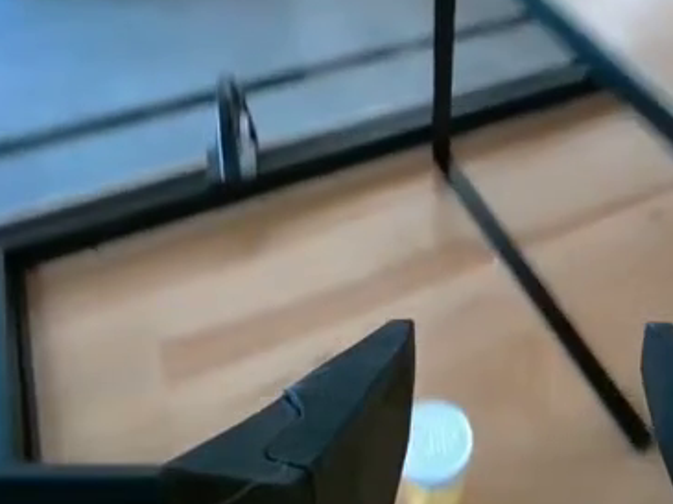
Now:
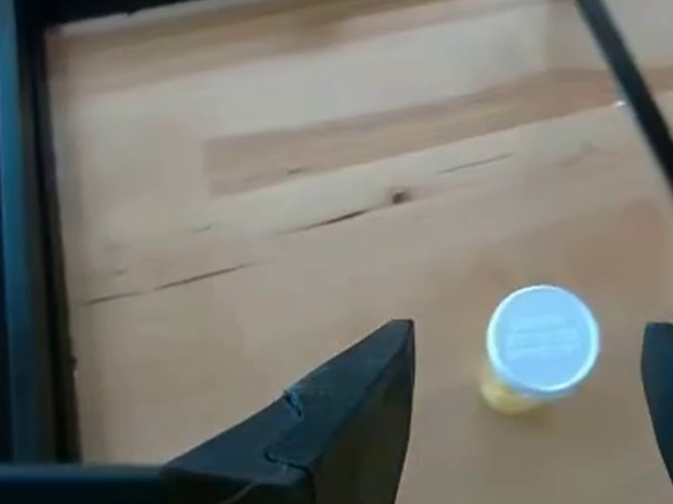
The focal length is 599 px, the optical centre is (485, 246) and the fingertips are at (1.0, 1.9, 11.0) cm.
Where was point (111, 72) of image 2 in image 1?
[80, 300]
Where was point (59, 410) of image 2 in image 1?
out of view
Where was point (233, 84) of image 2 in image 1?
[182, 293]
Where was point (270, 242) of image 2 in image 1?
[218, 414]
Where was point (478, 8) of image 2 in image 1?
[377, 205]
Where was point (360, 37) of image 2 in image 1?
[285, 241]
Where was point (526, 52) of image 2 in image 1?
[418, 233]
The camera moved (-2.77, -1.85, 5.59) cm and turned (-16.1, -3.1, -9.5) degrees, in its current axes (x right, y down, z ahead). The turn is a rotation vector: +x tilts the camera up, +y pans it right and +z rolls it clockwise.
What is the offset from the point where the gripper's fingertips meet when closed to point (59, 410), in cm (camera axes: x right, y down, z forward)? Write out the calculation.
Match in image 1: out of view, so can't triangulate
Estimated depth ≈ 18.3 cm
Right of the camera ≈ -13.2 cm
Down from the camera ≈ 5.1 cm
Offset = (right, down, depth) − fingertips = (-13.2, 5.1, 18.3) − (1.0, 1.9, 11.0) = (-14.2, 3.2, 7.3) cm
Between the fingers? no
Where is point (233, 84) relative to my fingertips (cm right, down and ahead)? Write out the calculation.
Match in image 1: (182, 293)
Lens distortion: small
Without the rotation = (182, 293) rotated by (16.1, 3.1, 9.5) degrees = (224, 76)
Shift in x = 224 − 233 = -9 px, too small to triangulate
Estimated depth ≈ 24.0 cm
Right of the camera ≈ -10.2 cm
Down from the camera ≈ -6.6 cm
Offset = (right, down, depth) − fingertips = (-10.2, -6.6, 24.0) − (1.0, 1.9, 11.0) = (-11.2, -8.5, 13.0) cm
Between the fingers? no
